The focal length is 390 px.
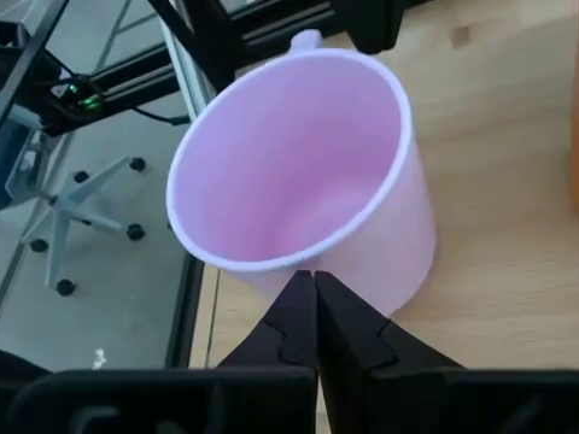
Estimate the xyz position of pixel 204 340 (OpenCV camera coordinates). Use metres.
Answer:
(-0.049, 0.072, 0.224)

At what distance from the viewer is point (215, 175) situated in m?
0.15

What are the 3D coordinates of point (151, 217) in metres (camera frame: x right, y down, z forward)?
(-0.579, 0.003, 1.620)

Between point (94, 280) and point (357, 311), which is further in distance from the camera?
point (94, 280)

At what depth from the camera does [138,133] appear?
6.471 feet

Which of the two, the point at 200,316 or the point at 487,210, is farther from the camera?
the point at 200,316

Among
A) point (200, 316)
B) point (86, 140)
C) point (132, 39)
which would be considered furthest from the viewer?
point (132, 39)

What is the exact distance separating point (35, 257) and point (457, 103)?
210.3cm

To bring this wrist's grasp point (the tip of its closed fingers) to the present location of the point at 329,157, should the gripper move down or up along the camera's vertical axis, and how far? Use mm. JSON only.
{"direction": "up", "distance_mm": 46}

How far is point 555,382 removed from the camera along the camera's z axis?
35 mm

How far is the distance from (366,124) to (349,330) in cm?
10.1

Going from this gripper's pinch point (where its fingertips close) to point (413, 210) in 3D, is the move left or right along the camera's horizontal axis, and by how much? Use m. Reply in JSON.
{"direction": "right", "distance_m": 0.032}

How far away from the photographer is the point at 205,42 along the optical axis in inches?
13.88

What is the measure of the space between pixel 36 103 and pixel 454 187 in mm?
472

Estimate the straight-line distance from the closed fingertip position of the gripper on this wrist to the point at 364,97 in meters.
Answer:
0.07

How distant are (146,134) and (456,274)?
1.98m

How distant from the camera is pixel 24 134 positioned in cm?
130.9

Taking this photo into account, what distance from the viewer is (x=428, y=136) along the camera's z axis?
0.21m

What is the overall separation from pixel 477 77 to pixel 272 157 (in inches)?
5.32

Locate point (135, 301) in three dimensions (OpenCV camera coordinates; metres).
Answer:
(-0.575, 0.318, 1.438)

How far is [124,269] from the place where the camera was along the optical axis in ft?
5.05

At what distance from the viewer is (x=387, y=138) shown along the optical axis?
5.91 inches

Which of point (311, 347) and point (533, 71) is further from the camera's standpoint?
point (533, 71)

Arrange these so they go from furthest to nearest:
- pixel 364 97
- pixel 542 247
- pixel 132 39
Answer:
pixel 132 39
pixel 542 247
pixel 364 97

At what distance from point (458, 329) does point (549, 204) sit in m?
0.07

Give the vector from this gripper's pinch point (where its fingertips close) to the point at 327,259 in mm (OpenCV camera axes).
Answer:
(2, -8, 0)

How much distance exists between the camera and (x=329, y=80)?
14.4 centimetres
